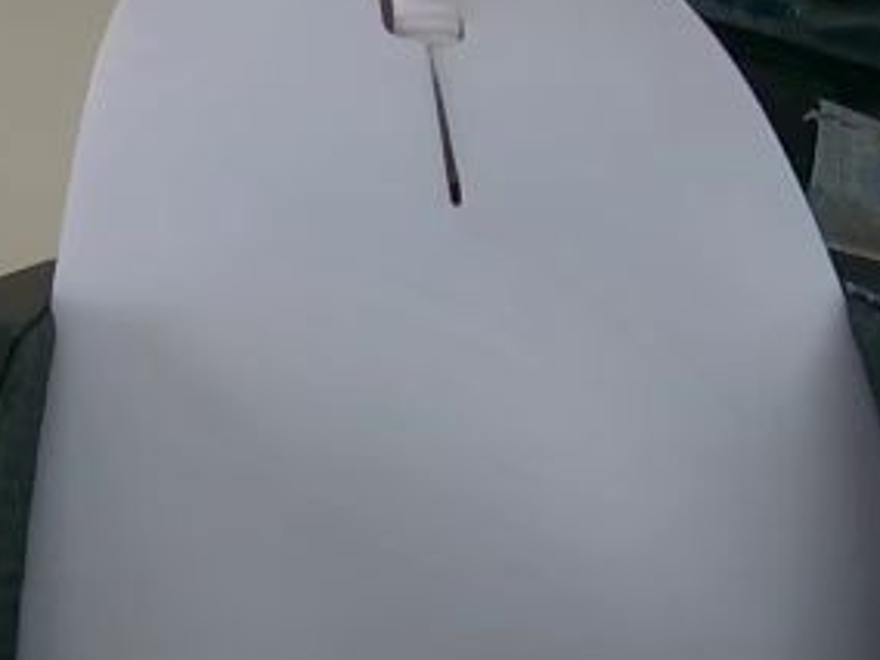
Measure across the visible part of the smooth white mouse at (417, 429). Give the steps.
Actual size ≈ 5.4 cm
Edge pixels: (44, 429), (878, 429)
Apparent size = 878 - 44 = 834 px
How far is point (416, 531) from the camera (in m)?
0.073
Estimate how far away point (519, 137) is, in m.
0.096
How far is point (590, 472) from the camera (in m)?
0.076
